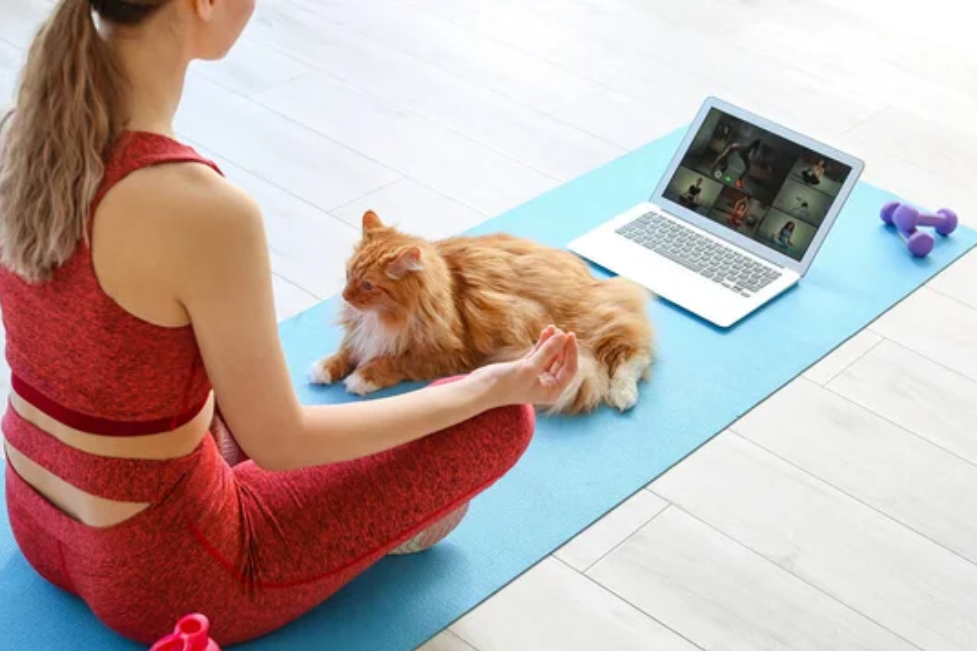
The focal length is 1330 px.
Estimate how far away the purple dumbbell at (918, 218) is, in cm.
272.7
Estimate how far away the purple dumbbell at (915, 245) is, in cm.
266.4
